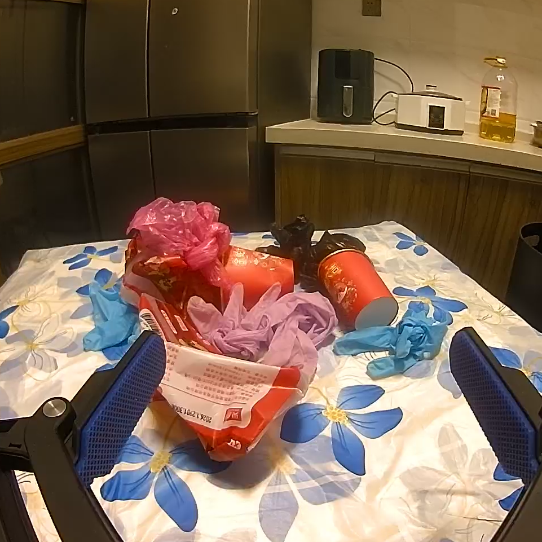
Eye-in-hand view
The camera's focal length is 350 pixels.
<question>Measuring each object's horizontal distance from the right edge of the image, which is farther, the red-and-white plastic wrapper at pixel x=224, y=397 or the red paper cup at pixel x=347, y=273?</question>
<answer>The red-and-white plastic wrapper</answer>
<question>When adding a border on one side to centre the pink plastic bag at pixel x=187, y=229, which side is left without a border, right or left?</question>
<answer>Right</answer>
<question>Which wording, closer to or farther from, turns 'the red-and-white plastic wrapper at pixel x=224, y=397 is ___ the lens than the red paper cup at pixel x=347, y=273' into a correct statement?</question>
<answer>Closer to</answer>
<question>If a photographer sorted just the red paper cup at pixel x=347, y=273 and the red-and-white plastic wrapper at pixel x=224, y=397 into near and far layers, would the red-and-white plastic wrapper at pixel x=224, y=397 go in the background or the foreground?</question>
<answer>The foreground</answer>
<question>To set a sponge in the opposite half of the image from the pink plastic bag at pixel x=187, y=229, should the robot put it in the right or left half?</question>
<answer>Right</answer>
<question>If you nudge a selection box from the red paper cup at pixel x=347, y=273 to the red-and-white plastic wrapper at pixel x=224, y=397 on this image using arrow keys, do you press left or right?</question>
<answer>Left</answer>
